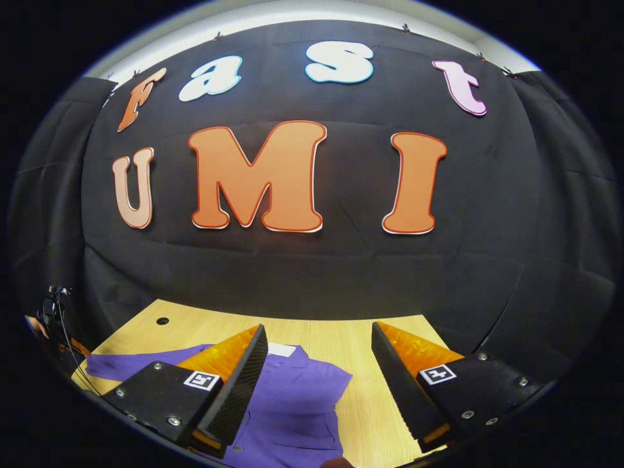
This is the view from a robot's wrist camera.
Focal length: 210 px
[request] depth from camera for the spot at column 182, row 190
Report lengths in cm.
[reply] 48.1
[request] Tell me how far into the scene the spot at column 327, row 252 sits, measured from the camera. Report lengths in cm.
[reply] 54.0
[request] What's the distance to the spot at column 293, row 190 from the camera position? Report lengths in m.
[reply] 0.471
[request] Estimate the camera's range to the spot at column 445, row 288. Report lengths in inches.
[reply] 22.8
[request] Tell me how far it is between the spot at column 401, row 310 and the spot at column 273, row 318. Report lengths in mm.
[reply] 444
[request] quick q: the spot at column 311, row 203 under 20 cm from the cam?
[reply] No
